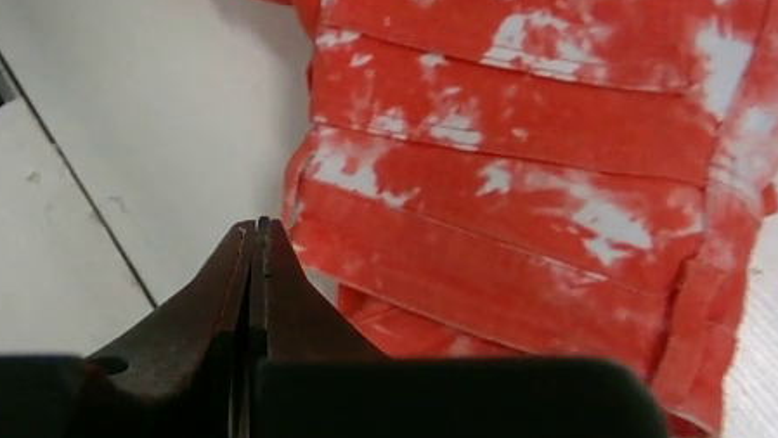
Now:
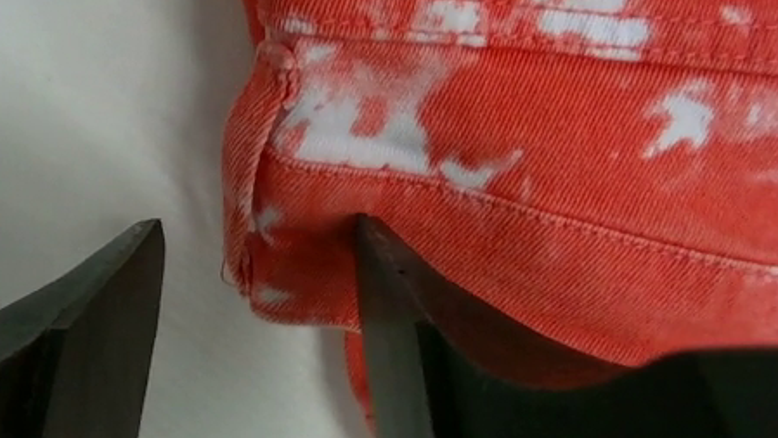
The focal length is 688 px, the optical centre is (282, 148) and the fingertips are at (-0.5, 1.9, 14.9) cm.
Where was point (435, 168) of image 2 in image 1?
[379, 194]
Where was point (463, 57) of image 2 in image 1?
[395, 143]
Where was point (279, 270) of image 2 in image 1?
[304, 234]
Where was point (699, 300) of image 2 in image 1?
[506, 269]
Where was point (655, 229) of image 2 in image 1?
[483, 230]
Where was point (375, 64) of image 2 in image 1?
[354, 141]
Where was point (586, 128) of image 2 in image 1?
[450, 180]
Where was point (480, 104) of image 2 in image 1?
[402, 165]
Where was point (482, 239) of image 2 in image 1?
[399, 230]
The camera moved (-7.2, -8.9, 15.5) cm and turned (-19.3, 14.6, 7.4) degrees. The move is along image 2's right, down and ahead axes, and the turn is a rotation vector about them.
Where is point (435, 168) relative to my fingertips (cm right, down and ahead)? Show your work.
Same point in image 1: (379, 194)
Lens distortion: small
Without the rotation = (379, 194) rotated by (19.3, -14.6, -7.4) degrees = (192, -45)
Parallax in x = 192 - 435 = -243 px
Pixels from centre = 192 - 282 = -90 px
Depth = (focal length * move right - pixels from centre * move ahead) / parallax = (688 * (-7.2) - (-90) * 15.5) / (-243) = (-4953.6 - (-1395)) / (-243) = -3558.6 / (-243) = 14.6 cm
Right of the camera = (x - centre x) * depth / focal length = (435 - 282) * 14.6 / 688 = 3.2 cm
Down from the camera = (y - centre y) * depth / focal length = (168 - 148) * 14.6 / 688 = 0.4 cm
From the fingertips = (right, down, depth) - fingertips = (3.2, 0.4, 14.6) - (-0.5, 1.9, 14.9) = (3.7, -1.5, -0.3) cm
Between the fingers? maybe
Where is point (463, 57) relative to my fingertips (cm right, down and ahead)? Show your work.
Same point in image 1: (395, 143)
Lens distortion: small
Without the rotation = (395, 143) rotated by (19.3, -14.6, -7.4) degrees = (201, -102)
Parallax in x = 201 - 463 = -262 px
Pixels from centre = 201 - 282 = -81 px
Depth = (focal length * move right - pixels from centre * move ahead) / parallax = (688 * (-7.2) - (-81) * 15.5) / (-262) = (-4953.6 - (-1255.5)) / (-262) = -3698.1 / (-262) = 14.1 cm
Right of the camera = (x - centre x) * depth / focal length = (463 - 282) * 14.1 / 688 = 3.7 cm
Down from the camera = (y - centre y) * depth / focal length = (57 - 148) * 14.1 / 688 = -1.9 cm
From the fingertips = (right, down, depth) - fingertips = (3.7, -1.9, 14.1) - (-0.5, 1.9, 14.9) = (4.2, -3.8, -0.8) cm
Between the fingers? no
